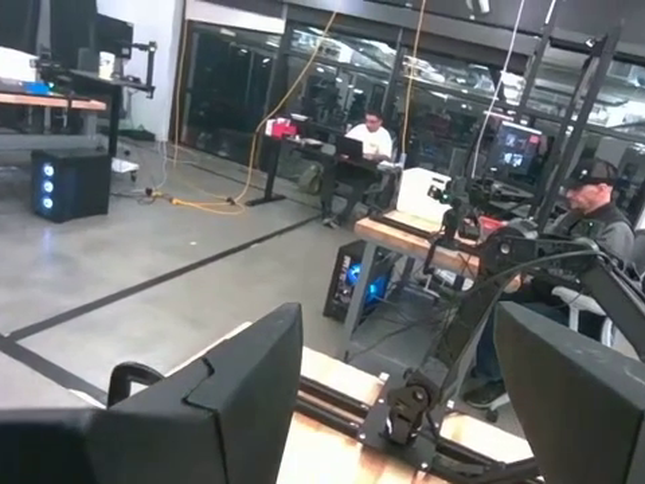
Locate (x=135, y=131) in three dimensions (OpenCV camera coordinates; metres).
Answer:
(-2.091, -1.247, 5.123)

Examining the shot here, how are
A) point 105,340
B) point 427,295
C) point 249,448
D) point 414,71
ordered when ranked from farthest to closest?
point 414,71 → point 427,295 → point 105,340 → point 249,448

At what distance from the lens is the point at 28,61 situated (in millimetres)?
3118

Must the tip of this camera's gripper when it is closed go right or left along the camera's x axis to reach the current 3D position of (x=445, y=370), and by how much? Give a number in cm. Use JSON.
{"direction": "right", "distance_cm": 16.9}

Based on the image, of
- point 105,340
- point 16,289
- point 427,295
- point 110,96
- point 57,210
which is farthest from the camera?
point 110,96

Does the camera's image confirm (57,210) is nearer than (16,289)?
No

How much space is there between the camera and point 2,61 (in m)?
3.007

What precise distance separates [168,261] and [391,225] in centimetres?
178.3

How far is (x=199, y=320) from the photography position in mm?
2581

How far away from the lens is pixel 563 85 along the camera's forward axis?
3.471 m

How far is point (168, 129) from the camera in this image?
5.366m

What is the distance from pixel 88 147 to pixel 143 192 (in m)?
0.870

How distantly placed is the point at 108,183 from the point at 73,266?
103.8cm

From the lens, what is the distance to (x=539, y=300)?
1.745 m

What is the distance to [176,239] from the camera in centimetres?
361.5

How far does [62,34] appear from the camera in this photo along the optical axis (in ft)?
12.579

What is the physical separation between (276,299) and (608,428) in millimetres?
2998

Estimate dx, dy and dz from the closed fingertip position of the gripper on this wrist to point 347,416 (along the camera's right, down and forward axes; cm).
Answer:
(2.5, 29.3, 66.8)

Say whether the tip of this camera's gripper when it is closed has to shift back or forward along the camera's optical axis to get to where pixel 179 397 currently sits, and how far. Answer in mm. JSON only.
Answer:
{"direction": "back", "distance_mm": 45}

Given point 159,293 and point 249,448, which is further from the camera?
point 159,293

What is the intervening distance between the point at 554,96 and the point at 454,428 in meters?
3.589

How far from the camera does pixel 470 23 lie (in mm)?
4156

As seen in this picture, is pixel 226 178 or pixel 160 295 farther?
pixel 226 178

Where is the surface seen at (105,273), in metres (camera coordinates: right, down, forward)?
(-1.353, 0.200, 2.869)

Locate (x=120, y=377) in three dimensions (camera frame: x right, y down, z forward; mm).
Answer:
(-327, 221, 740)

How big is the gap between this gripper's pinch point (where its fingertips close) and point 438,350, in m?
0.586

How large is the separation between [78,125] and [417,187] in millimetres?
2693
